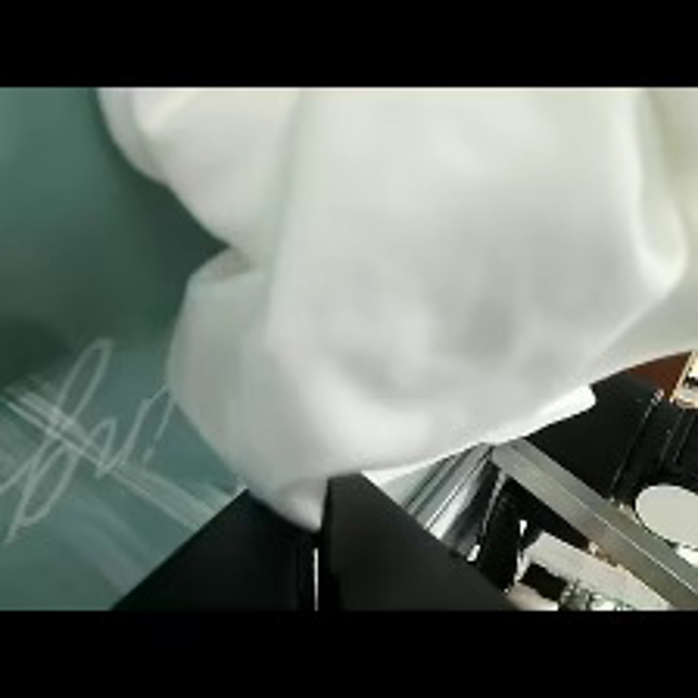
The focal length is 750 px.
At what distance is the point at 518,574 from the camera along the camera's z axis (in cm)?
57.1

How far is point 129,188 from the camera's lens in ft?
0.453

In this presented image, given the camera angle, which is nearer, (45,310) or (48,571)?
(45,310)

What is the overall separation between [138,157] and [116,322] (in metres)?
0.035

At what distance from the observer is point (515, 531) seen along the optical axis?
22.05 inches

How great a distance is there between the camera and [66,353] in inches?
5.65

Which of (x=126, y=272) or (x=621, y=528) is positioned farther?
(x=621, y=528)

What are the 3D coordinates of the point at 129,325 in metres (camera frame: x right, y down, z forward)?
(-0.040, -0.007, 0.155)

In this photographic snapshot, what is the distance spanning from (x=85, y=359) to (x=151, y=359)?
19 millimetres

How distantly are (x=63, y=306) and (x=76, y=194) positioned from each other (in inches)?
0.84

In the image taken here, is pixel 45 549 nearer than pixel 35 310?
No

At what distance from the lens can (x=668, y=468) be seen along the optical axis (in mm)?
499

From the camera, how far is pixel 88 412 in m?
0.156

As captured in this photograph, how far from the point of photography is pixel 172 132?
128mm

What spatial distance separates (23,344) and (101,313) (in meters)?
0.017

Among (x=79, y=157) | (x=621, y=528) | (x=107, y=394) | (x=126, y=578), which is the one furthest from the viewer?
(x=621, y=528)

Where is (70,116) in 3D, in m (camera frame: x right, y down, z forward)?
(-0.041, -0.040, 0.121)

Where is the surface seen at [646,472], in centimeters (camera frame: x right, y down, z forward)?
(21.7, 7.5, 50.5)

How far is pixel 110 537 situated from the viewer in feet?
0.596

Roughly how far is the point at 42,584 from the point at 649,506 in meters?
0.437

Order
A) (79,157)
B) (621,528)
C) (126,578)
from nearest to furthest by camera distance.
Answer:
(79,157) → (126,578) → (621,528)

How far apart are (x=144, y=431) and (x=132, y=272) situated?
0.043 metres

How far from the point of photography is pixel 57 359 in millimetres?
142
